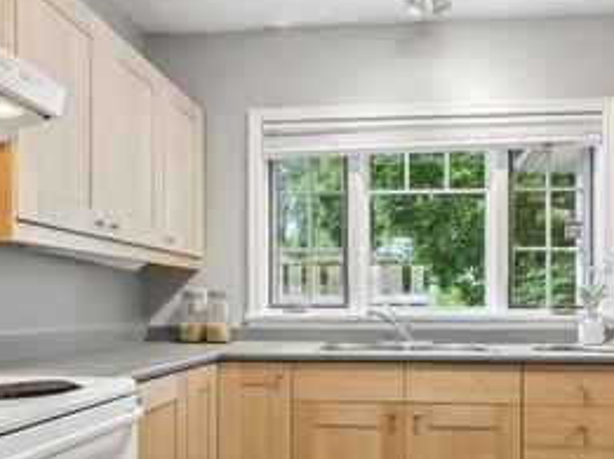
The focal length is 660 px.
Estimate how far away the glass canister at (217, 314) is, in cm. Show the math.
Edge pixels: (221, 291), (218, 343)
Real size ≈ 24.7 cm
Size in the image = √((221 - 218)² + (343 - 291)²) = 52 px
Depth = focal length · real size / size in the image = 660 · 24.7 / 52 = 313.5 cm
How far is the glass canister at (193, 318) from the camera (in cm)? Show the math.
Edge pixels: (196, 288), (190, 342)
Real size ≈ 26.4 cm
Size in the image = √((196 - 190)² + (342 - 288)²) = 54 px
Depth = focal length · real size / size in the image = 660 · 26.4 / 54 = 322.7 cm
